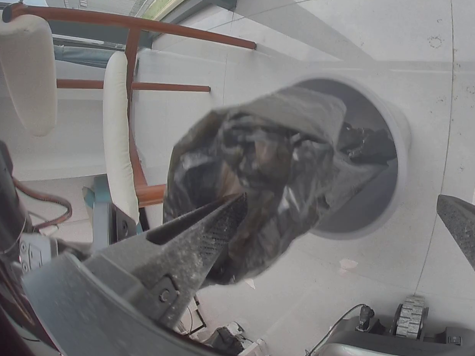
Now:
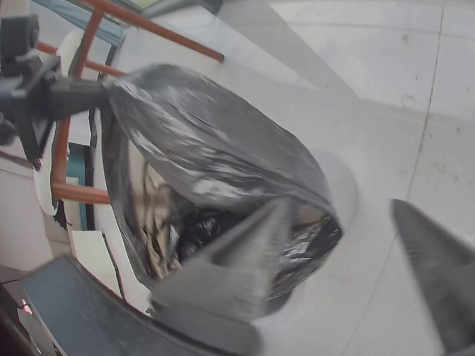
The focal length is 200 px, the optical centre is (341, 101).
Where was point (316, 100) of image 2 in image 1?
[355, 59]
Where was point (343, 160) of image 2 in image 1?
[390, 103]
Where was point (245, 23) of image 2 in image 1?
[266, 10]
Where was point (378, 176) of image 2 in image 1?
[423, 109]
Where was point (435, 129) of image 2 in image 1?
[462, 61]
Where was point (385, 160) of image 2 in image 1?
[426, 95]
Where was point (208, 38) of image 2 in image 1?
[232, 33]
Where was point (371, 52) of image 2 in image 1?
[393, 8]
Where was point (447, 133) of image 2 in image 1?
[472, 62]
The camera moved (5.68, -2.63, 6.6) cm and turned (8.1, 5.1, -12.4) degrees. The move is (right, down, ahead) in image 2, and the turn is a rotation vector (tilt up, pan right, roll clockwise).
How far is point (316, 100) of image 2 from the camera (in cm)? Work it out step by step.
Same point in image 1: (355, 59)
Lens distortion: small
With the camera's turn undone = (355, 59) rotated by (-8.1, -5.1, 12.4) degrees = (343, 90)
Disparity in x = 343 - 316 = 27 px
Pixels from centre = 343 - 341 = 2 px
Depth = (focal length · move right - pixels from centre · move ahead) / disparity = (200 · 5.68 - 2 · 6.6) / 27 = (1136 - 13.2) / 27 = 1122.8 / 27 = 41.6 cm
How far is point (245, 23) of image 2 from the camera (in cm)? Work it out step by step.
Same point in image 1: (266, 10)
Lens distortion: too large to triangulate
Depth ≈ 57.6 cm
